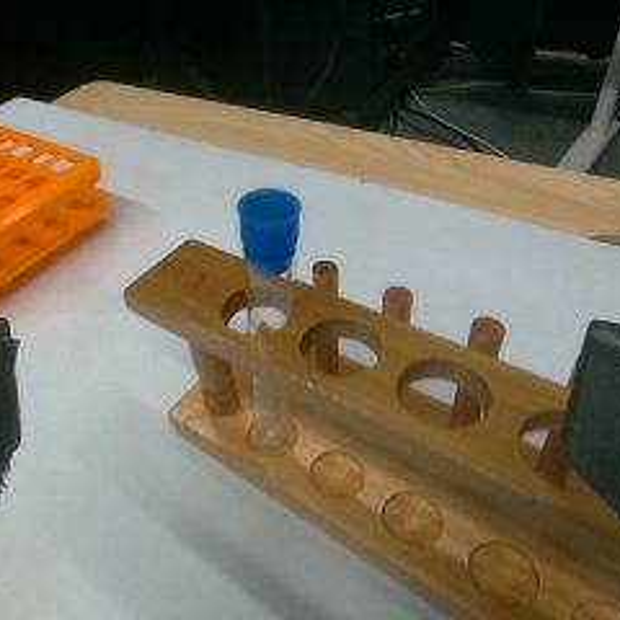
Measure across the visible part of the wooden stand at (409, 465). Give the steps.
Physical span ≈ 8.8 cm
Opposite edges: (355, 547), (503, 325)
Span in the image = √((503 − 355)² + (547 − 325)²) = 267 px
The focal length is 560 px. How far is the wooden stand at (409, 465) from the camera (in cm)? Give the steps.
Distance = focal length × physical span / span in the image = 560 × 8.8 / 267 = 18.5 cm
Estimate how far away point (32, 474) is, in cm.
24.4
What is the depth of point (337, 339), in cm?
18.9
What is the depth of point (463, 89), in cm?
181.3
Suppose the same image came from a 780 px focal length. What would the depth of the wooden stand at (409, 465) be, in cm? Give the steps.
Distance = focal length × physical span / span in the image = 780 × 8.8 / 267 = 25.7 cm
